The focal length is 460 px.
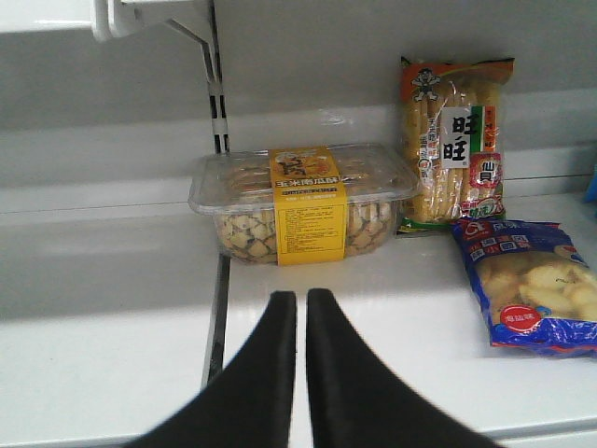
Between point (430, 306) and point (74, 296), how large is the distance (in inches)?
14.23

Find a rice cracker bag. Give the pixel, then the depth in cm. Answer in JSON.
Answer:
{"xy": [457, 139], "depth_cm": 53.7}

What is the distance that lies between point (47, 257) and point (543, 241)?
0.552 m

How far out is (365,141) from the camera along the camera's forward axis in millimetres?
597

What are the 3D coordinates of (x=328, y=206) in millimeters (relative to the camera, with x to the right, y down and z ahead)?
(30, -4, 457)

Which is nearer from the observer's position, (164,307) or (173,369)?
(173,369)

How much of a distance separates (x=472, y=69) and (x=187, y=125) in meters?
0.347

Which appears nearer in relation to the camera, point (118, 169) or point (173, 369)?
point (173, 369)

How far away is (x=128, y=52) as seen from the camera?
53.1 cm

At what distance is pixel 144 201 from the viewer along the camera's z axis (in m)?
0.616

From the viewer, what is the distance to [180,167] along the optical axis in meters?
0.599

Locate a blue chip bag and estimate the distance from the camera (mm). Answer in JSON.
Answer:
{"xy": [527, 285], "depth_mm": 407}

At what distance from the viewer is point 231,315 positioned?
43.6 cm

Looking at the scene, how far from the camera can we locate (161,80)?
0.548 m

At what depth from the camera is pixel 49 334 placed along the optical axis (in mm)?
430

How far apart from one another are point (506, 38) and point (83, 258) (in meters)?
0.566

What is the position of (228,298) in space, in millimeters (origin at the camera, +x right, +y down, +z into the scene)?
(-72, 89, 467)

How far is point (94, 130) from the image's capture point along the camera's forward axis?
56.9 centimetres

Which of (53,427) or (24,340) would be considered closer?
(53,427)
